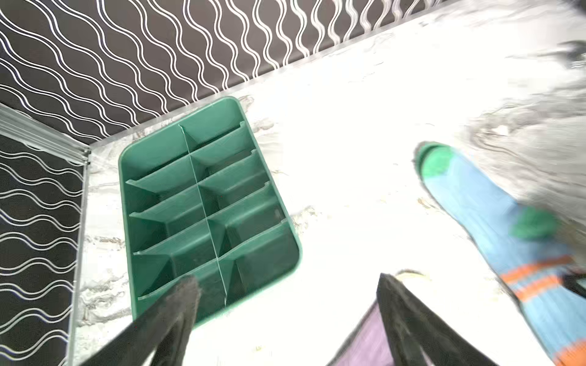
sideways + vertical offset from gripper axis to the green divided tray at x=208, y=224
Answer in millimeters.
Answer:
Shift 116 mm left and 115 mm down.
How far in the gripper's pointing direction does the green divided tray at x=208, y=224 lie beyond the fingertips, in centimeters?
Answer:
Estimated 18.3 cm.
